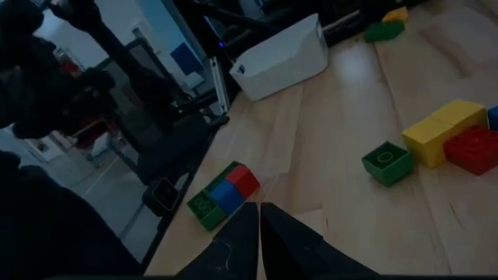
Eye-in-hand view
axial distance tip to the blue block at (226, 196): 24.1 cm
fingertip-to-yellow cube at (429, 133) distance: 22.7 cm
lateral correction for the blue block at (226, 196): left
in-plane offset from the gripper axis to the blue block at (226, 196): left: 1.9 cm, then down: 11.6 cm
